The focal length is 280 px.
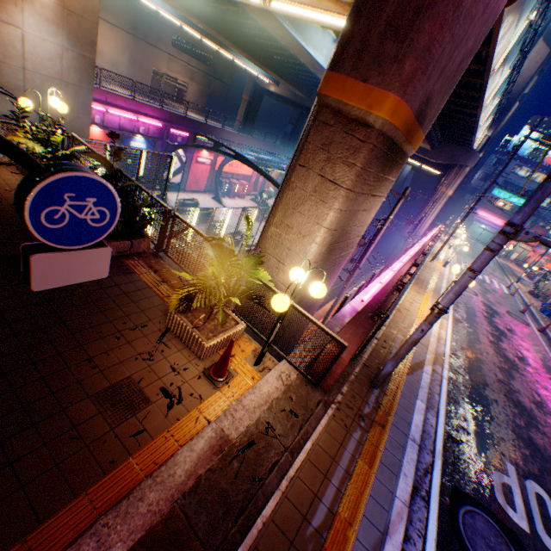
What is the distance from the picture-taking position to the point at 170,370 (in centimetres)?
448

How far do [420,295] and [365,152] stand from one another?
411 inches

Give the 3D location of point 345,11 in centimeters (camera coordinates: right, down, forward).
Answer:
(140, -525, 548)

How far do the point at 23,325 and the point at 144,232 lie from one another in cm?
324

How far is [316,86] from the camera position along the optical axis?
34.5 metres

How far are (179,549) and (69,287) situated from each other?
14.5ft

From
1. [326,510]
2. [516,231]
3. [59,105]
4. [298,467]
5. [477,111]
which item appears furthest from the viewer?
[477,111]

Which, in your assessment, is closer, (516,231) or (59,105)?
(516,231)

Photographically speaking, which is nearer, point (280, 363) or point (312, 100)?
point (280, 363)

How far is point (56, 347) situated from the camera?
4.06 metres

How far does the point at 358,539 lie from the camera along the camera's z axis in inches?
146

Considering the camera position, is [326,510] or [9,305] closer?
[326,510]

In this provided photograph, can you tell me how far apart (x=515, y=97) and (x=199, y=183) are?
105ft

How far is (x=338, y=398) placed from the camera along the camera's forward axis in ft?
18.6

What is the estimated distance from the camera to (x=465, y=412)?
7297 millimetres

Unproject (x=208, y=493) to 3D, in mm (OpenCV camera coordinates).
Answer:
(-805, 2633, 3324)

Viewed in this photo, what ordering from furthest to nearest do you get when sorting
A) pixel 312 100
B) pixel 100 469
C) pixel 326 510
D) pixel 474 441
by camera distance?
pixel 312 100 → pixel 474 441 → pixel 326 510 → pixel 100 469

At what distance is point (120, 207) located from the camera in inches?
79.7

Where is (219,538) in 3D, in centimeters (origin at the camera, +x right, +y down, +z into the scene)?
(-63, 297, 311)

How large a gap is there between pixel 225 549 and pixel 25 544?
1.91 meters

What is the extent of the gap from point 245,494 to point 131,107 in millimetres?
25910

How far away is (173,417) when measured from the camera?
388 cm

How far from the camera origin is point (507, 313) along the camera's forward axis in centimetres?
1762
